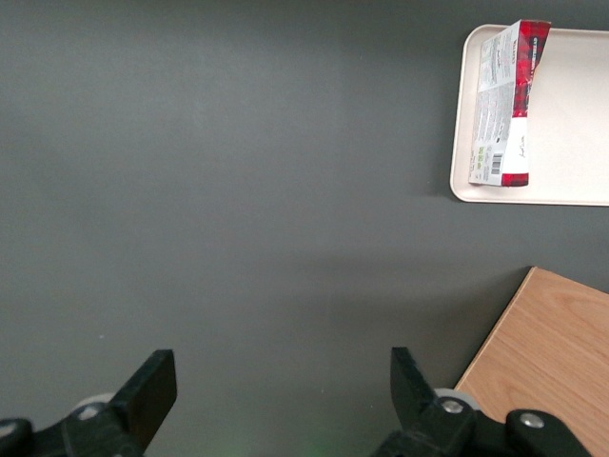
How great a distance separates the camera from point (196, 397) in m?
0.654

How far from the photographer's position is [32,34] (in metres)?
0.526

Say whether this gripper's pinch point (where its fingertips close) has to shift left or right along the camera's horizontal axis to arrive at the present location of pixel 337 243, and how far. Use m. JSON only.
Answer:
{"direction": "right", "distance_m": 0.062}

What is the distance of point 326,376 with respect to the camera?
2.162ft

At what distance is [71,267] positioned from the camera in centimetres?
59.6

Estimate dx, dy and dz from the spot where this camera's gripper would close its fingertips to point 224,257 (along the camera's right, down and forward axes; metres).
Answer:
(-0.124, -0.013, 0.442)

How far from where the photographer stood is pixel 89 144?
56.0 cm

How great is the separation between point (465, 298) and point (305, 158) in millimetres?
368

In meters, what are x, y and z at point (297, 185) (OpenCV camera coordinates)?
(-0.016, -0.077, 0.589)

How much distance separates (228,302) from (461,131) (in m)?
0.469

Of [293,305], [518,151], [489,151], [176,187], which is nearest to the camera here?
[518,151]

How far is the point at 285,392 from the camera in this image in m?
0.661

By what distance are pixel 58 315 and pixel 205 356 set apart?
25.1 cm

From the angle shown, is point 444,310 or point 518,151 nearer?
point 518,151

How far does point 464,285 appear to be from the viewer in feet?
2.093

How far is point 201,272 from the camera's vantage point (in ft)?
1.997

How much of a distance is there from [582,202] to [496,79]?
0.273 m

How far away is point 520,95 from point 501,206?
0.195 meters

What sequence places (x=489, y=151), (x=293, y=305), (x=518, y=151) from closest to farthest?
(x=518, y=151) → (x=489, y=151) → (x=293, y=305)

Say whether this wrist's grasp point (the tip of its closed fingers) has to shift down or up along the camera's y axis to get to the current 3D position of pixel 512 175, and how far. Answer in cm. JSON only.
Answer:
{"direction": "up", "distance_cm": 13.1}

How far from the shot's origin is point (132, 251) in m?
0.596

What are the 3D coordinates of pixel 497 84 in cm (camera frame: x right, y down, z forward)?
(27.1, -21.3, 52.3)

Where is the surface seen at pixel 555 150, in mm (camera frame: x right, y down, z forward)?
(405, -135, 598)

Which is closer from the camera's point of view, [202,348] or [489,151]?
[489,151]

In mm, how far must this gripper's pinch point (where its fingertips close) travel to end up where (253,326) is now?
487

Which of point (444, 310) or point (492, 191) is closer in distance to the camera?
point (492, 191)

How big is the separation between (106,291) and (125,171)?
20.2cm
